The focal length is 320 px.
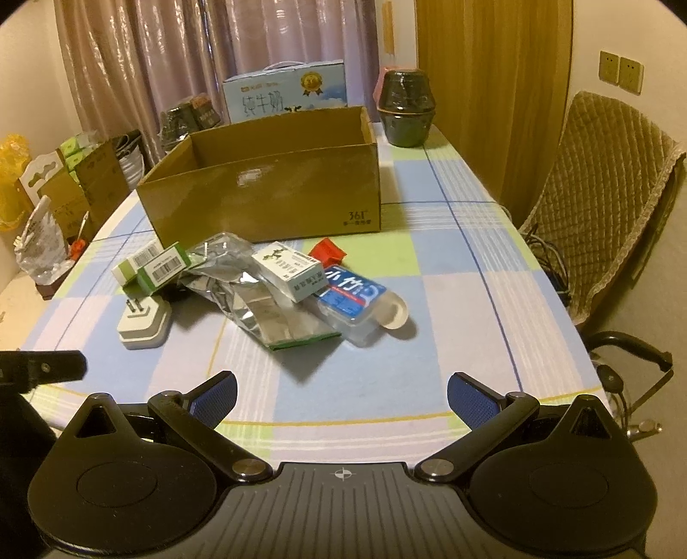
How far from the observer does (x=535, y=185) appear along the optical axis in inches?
36.03

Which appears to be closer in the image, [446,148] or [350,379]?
[350,379]

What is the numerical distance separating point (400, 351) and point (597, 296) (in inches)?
26.31

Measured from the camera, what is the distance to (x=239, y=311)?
0.300m

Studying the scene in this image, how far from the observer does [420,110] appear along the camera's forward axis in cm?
57.2

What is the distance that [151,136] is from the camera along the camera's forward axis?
1422mm

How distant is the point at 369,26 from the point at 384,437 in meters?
1.671

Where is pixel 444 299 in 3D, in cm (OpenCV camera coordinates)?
(11.3, 0.2, 34.0)

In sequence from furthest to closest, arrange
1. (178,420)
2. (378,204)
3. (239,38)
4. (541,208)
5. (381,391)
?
1. (239,38)
2. (541,208)
3. (378,204)
4. (381,391)
5. (178,420)

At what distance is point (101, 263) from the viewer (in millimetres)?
469

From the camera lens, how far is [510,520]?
3.8 centimetres

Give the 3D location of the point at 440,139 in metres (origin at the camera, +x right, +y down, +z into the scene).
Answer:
(0.241, -0.386, 0.690)

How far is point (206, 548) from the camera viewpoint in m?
0.034

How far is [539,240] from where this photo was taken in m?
0.713

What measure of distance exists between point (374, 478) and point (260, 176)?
38.0 centimetres

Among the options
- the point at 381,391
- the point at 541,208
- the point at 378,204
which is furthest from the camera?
the point at 541,208

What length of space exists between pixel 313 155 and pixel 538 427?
356mm

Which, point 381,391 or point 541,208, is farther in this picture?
point 541,208

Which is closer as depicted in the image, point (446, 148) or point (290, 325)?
point (290, 325)

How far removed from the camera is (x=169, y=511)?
0.040 metres

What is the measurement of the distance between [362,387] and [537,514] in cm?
24.1

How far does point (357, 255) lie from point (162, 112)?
24.04 inches

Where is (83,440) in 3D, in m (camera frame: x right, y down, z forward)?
(-0.061, 0.033, 0.051)
